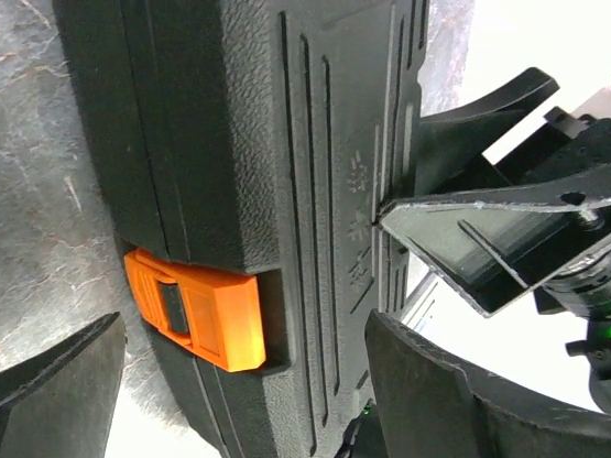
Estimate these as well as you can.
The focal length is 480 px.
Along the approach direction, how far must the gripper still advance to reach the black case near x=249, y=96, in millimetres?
about 22 millimetres
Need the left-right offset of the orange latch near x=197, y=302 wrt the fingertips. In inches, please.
left by 0.6 inches
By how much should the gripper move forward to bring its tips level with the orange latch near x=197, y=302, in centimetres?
about 0.6 centimetres
